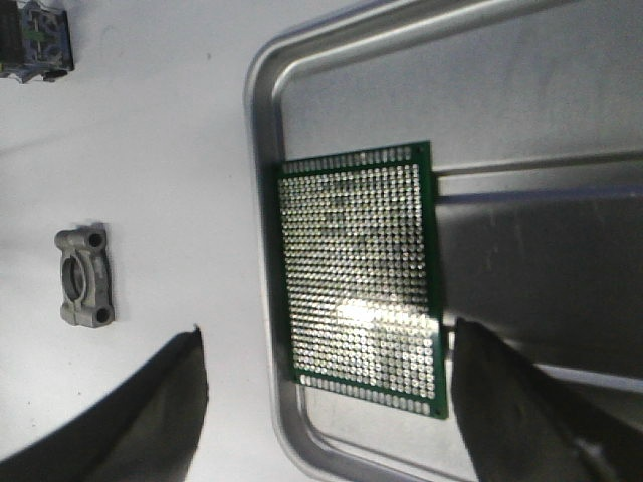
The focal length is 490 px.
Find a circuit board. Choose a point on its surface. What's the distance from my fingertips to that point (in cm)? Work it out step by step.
Where the fingertips would meet: at (331, 365), depth ≈ 11.7 cm
Circuit board: at (360, 233), depth ≈ 15.3 cm
Ahead = object depth - fingertip depth = 15.3 - 11.7 = 3.6 cm
Right of the fingertips ≈ 1.0 cm
Down from the fingertips ≈ -3.1 cm
Straight-line distance = sqrt(ahead^2 + right^2 + down^2) = sqrt(3.6^2 + 1.0^2 + (-3.1)^2) = 4.9 cm
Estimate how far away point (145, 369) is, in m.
0.10
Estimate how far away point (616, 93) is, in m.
0.11
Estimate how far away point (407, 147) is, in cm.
14.0
